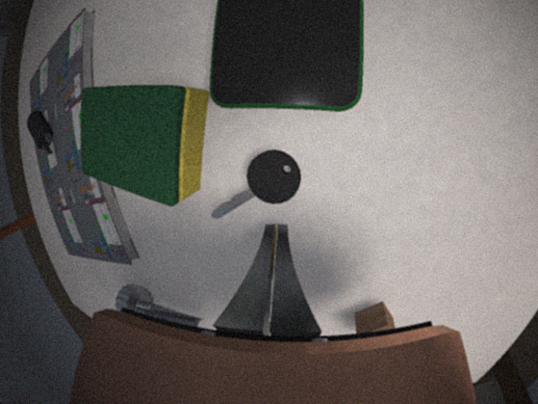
Relative to my fingers, the book at pixel (63, 177) is on my left.
The side offset from the fingertips to the charger at pixel (45, 131) works out to 21cm to the left.
The remaining forward travel before the fingers are even with the book at pixel (63, 177) is 3cm.
